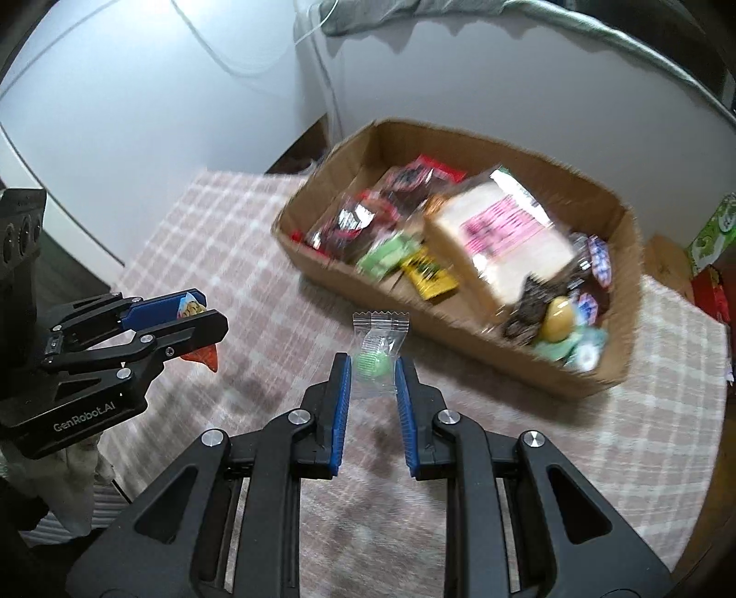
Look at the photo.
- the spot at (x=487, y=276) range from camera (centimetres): 18
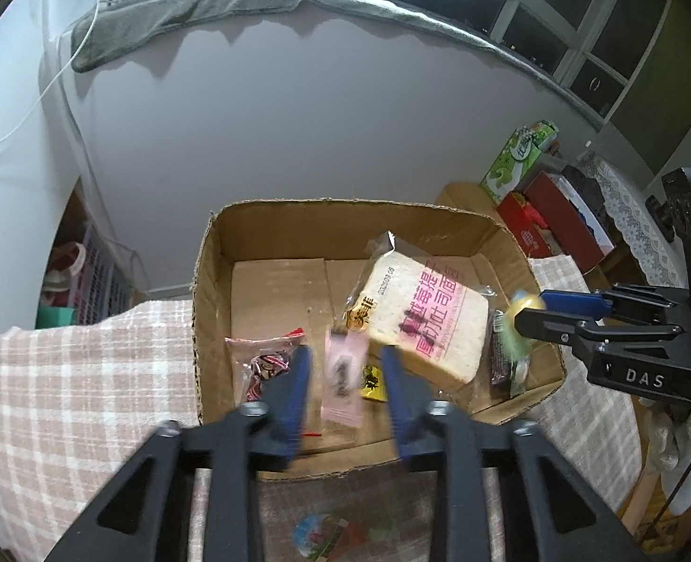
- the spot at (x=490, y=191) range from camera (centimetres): 82
